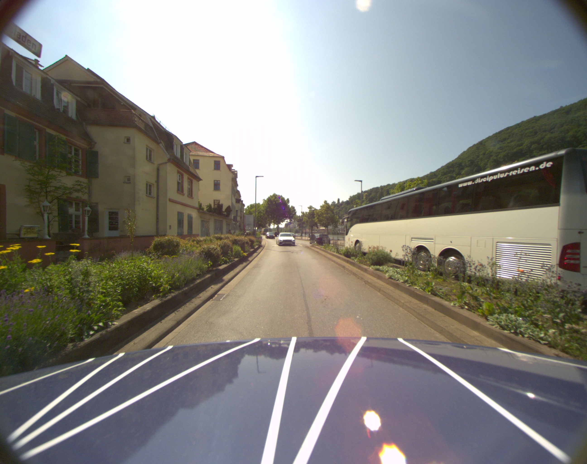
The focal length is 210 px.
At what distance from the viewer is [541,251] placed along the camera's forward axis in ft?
14.7

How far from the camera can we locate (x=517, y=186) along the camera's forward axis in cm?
552

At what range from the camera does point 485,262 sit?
565 cm

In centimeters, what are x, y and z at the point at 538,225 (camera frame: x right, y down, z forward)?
(537, -20, 453)

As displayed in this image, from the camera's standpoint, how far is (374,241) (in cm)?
1182

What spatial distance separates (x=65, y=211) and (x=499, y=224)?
1894 cm

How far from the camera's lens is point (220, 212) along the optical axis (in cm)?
3148

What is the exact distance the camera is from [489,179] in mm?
5705

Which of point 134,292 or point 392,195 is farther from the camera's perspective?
point 392,195

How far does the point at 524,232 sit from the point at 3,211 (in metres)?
18.3

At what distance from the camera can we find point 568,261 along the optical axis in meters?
4.07

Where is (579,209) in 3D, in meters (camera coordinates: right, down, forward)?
(5.46, -0.48, 3.95)

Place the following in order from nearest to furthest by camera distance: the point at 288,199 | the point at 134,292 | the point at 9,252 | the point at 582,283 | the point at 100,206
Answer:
the point at 134,292 < the point at 582,283 < the point at 9,252 < the point at 100,206 < the point at 288,199

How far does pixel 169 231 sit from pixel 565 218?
19459mm

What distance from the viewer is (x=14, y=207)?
30.2ft

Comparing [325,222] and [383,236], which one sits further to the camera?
[325,222]

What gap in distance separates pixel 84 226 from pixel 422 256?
1465cm

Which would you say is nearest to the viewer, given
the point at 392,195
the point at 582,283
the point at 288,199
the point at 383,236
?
the point at 582,283

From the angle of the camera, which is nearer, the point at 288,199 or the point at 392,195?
the point at 392,195

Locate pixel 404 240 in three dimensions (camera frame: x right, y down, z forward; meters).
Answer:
(4.88, 0.29, 9.15)

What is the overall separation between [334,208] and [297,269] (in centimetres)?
3371

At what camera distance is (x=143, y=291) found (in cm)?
388

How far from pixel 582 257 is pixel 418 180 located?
16.2 meters
